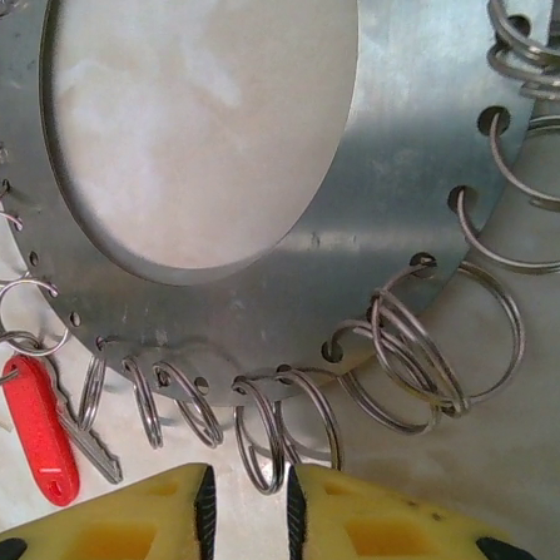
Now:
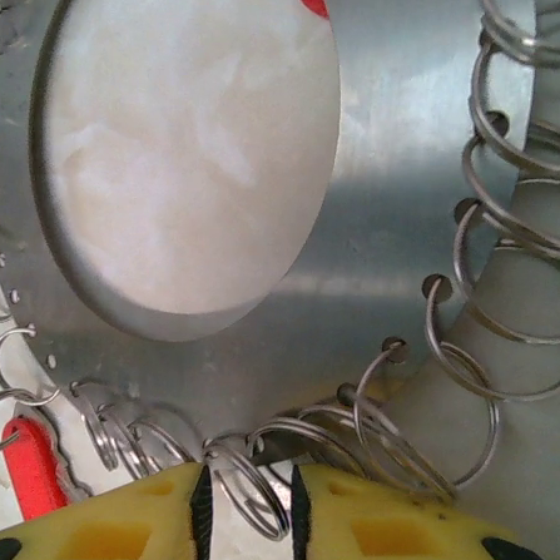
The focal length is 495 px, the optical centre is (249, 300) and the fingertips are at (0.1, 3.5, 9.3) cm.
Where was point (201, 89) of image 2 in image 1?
[188, 13]
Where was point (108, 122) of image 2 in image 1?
[99, 56]
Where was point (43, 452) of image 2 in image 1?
[43, 390]
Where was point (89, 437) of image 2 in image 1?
[87, 372]
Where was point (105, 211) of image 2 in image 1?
[98, 145]
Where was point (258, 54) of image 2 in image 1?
out of view
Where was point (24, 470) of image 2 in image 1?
[25, 409]
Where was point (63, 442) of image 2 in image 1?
[62, 380]
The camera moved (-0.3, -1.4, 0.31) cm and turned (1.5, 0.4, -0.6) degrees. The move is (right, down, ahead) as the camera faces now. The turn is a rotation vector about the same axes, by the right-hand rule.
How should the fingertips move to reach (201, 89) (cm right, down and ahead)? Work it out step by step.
In image 1: (188, 13)
Lens distortion: small
With the camera's turn undone = (188, 13) rotated by (-1.5, -0.4, 0.6) degrees = (188, 29)
Disparity in y = 29 - 89 = -60 px
Pixels from centre = 29 - 300 = -271 px
Depth = (focal length · move down - pixels from centre · move ahead) / disparity = (495 · (-1.4) - (-271) · 0.31) / (-60) = (-693 - (-84.01)) / (-60) = -608.99 / (-60) = 10.1 cm
Right of the camera = (x - centre x) · depth / focal length = (201 - 249) · 10.1 / 495 = -1.0 cm
Down from the camera = (y - centre y) · depth / focal length = (89 - 300) · 10.1 / 495 = -4.3 cm
Offset = (right, down, depth) - fingertips = (-1.0, -4.3, 10.1) - (0.1, 3.5, 9.3) = (-1.1, -7.8, 0.8) cm
Between the fingers? no
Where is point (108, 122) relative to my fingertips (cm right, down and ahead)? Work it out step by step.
In image 1: (99, 56)
Lens distortion: small
With the camera's turn undone = (99, 56) rotated by (-1.5, -0.4, 0.6) degrees = (100, 70)
Disparity in y = 70 - 122 = -52 px
Pixels from centre = 70 - 300 = -230 px
Depth = (focal length · move down - pixels from centre · move ahead) / disparity = (495 · (-1.4) - (-230) · 0.31) / (-52) = (-693 - (-71.3)) / (-52) = -621.7 / (-52) = 12.0 cm
Right of the camera = (x - centre x) · depth / focal length = (108 - 249) · 12.0 / 495 = -3.4 cm
Down from the camera = (y - centre y) · depth / focal length = (122 - 300) · 12.0 / 495 = -4.3 cm
Offset = (right, down, depth) - fingertips = (-3.4, -4.3, 12.0) - (0.1, 3.5, 9.3) = (-3.5, -7.8, 2.7) cm
Between the fingers? no
